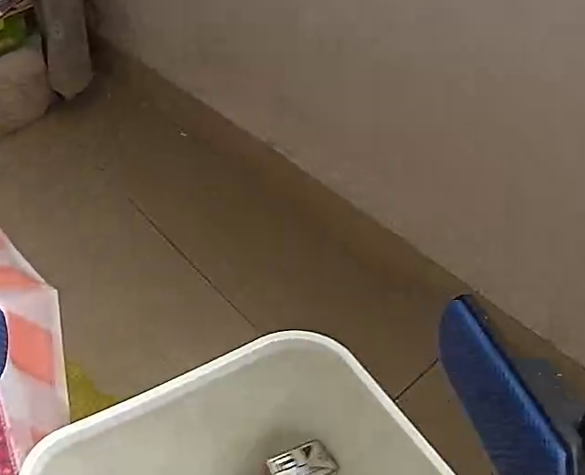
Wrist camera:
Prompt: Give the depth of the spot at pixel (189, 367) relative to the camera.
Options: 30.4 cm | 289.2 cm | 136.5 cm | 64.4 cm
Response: 64.4 cm

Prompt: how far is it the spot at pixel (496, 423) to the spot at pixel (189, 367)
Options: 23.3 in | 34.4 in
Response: 23.3 in

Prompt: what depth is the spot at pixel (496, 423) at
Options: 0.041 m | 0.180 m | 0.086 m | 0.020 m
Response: 0.086 m

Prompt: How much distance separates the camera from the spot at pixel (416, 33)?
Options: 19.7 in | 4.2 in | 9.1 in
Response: 19.7 in

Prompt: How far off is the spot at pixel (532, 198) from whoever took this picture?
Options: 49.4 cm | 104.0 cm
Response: 49.4 cm

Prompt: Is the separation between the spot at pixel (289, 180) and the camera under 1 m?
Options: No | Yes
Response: Yes

